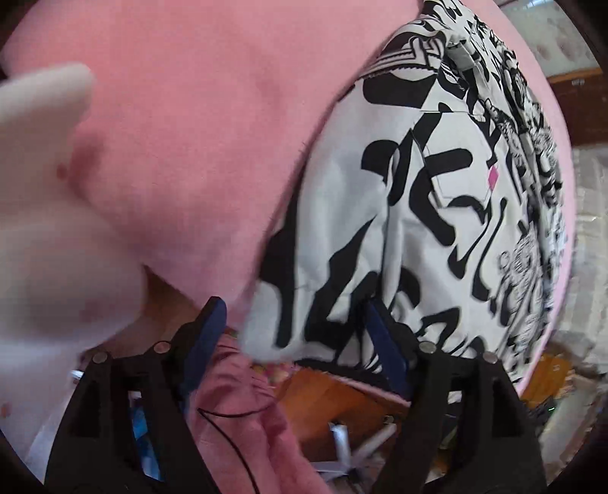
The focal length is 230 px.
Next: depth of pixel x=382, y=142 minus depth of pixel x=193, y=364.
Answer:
4.1 cm
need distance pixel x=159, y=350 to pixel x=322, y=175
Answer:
10.5 cm
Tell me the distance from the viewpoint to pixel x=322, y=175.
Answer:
11.3 cm
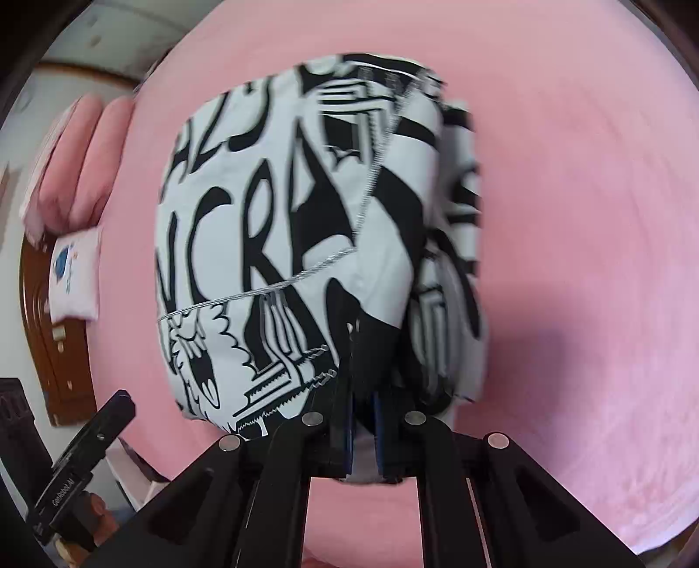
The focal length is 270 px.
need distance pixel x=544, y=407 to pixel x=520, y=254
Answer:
10.4 cm
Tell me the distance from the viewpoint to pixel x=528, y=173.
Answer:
13.5 cm
